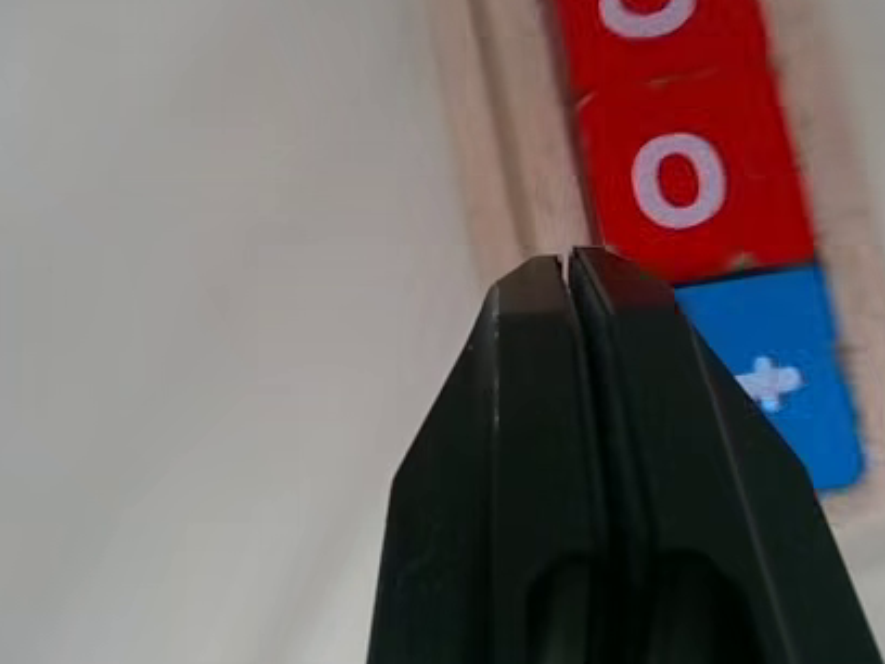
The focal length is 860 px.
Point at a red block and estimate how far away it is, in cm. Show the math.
Location: (697, 189)
Opposite edges: (592, 194), (793, 160)
Size in the image = sqrt((793 - 592)**2 + (194 - 160)**2) = 204 px
Actual size ~ 2.9 cm
Depth = focal length * actual size / size in the image = 860 * 2.9 / 204 = 12.2 cm
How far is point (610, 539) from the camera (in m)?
0.062
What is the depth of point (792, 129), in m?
0.126
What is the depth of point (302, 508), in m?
0.138
